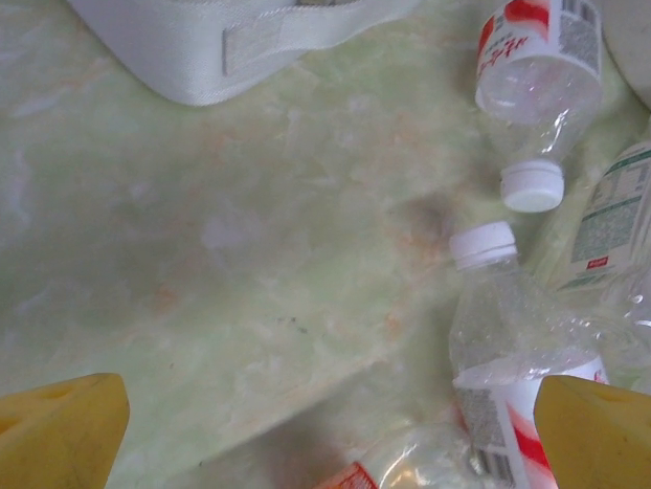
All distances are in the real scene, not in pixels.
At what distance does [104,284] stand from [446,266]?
0.187 meters

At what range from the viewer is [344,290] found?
0.228 metres

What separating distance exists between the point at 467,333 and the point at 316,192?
0.368 feet

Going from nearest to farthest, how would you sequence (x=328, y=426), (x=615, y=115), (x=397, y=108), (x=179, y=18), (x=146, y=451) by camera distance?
(x=179, y=18) < (x=146, y=451) < (x=328, y=426) < (x=397, y=108) < (x=615, y=115)

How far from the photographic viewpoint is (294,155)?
0.240m

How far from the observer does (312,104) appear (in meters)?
0.250

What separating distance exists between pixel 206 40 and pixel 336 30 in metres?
0.072

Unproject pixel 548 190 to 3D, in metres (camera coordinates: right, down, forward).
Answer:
(0.120, -0.029, 0.220)

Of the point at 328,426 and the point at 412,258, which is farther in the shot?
the point at 412,258

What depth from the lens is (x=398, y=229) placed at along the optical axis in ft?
0.800

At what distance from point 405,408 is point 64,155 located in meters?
0.223

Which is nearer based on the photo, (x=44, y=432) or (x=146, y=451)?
(x=44, y=432)

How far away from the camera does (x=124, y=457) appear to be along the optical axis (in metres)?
0.187

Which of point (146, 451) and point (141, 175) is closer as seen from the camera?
point (146, 451)

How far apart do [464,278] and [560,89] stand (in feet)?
0.386

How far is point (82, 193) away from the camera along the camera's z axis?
0.209 metres

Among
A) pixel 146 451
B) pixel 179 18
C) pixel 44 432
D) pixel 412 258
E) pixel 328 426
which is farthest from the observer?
pixel 412 258

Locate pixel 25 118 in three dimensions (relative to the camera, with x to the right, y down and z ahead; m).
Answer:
(-0.155, -0.065, 0.210)

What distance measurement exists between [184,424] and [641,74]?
38.6 cm

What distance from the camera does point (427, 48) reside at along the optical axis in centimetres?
27.9

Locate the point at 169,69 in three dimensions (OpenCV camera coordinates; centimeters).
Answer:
(-7.7, -8.6, 20.1)

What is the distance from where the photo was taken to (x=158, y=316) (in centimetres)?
20.4

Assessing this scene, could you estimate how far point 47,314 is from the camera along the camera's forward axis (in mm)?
193
